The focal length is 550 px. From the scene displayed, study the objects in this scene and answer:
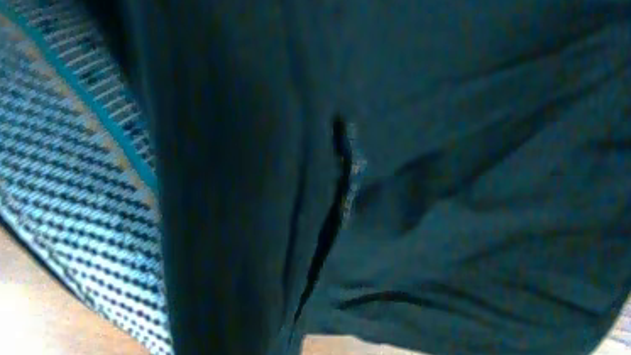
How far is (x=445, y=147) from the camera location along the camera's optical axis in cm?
35.1

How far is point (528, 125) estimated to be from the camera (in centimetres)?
36.3

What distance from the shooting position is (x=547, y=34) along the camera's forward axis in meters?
0.361

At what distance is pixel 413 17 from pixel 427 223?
0.123m

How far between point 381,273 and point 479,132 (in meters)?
0.105

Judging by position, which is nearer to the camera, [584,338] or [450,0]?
[450,0]

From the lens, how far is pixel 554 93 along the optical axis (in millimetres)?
364

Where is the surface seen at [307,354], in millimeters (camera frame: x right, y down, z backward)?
(-7, 123, -379)

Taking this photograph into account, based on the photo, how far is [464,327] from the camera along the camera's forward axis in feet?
1.193

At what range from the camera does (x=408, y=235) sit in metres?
0.347

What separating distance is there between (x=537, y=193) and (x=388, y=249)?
100 mm

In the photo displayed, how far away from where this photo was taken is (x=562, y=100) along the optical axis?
0.365m

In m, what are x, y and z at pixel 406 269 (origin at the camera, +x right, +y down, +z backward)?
(0.056, 0.058, -0.353)

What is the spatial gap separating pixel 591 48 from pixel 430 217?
14.1 centimetres

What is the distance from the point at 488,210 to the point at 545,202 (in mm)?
38

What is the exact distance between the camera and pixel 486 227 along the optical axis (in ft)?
1.173

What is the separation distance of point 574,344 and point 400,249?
13.6 centimetres

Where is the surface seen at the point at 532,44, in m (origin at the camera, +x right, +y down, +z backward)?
(0.129, -0.080, -0.360)

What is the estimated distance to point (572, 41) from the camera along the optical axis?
1.191ft
